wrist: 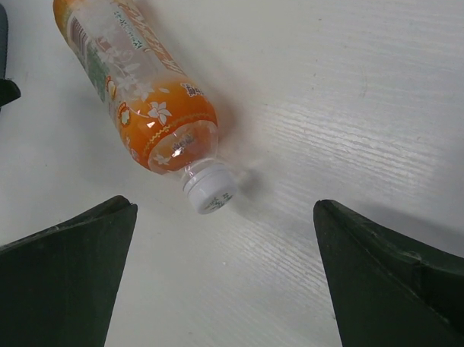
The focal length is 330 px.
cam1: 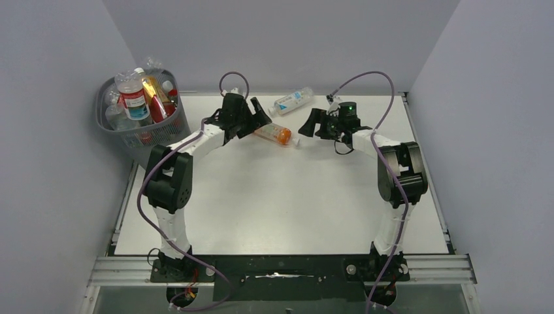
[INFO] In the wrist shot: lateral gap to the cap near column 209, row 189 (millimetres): 9 to the left
